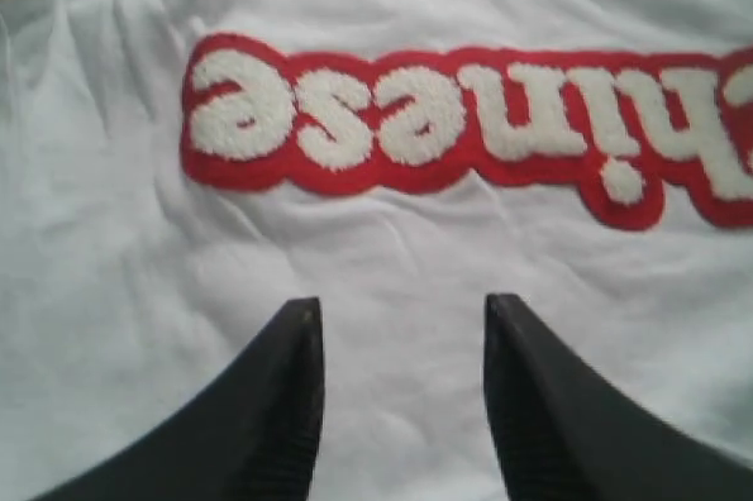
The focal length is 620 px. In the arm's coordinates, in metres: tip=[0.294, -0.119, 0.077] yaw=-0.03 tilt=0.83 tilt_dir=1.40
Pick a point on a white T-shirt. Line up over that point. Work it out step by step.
White T-shirt: at (366, 177)
Going straight down, the gripper lands at: (352, 405)
Error right in the image ≈ 0.002 m
Error up in the image ≈ 0.087 m
Image right, in the arm's axes = (cos(yaw), sin(yaw)) = (cos(-0.03), sin(-0.03)) = (1.000, -0.030)
Image up, in the arm's axes = (-sin(yaw), cos(yaw)) = (0.030, 1.000)
Move = error right × image right + error up × image up = 0.002 × (1.000, -0.030) + 0.087 × (0.030, 1.000) = (0.005, 0.087) m
Goal = tip + move = (0.294, -0.119) + (0.005, 0.087) = (0.299, -0.032) m
Length of the move = √(0.005² + 0.087²) = 0.087 m
Already lined up (within 0.02 m)? 0.087 ≥ 0.02, so no
